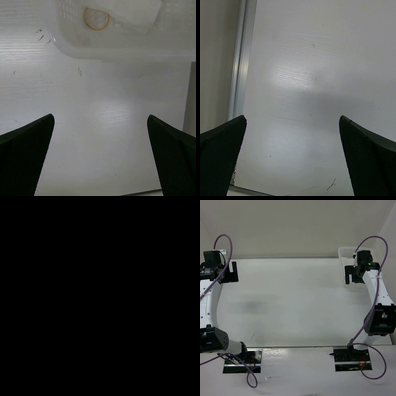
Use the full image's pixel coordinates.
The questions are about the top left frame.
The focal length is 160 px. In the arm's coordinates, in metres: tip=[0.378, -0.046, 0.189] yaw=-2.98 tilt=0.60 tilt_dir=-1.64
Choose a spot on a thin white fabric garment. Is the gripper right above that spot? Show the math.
Thin white fabric garment: pixel (135, 10)
Spot straight below the gripper: (90, 81)
Gap right in the image ≈ 0.081 m
Gap up in the image ≈ 0.127 m
Image right, in the arm's axes = (cos(yaw), sin(yaw)) = (cos(-2.98), sin(-2.98)) = (-0.987, -0.161)
Image up, in the arm's axes = (-sin(yaw), cos(yaw)) = (0.161, -0.987)
Move = gap right × image right + gap up × image up = 0.081 × (-0.987, -0.161) + 0.127 × (0.161, -0.987) = (-0.060, -0.138) m
Goal = tip + move = (0.378, -0.046) + (-0.060, -0.138) = (0.318, -0.184) m
Length of the move = √((-0.060)² + (-0.138)²) = 0.150 m
Lined up (within 0.02 m)? 0.150 ≥ 0.02, so no
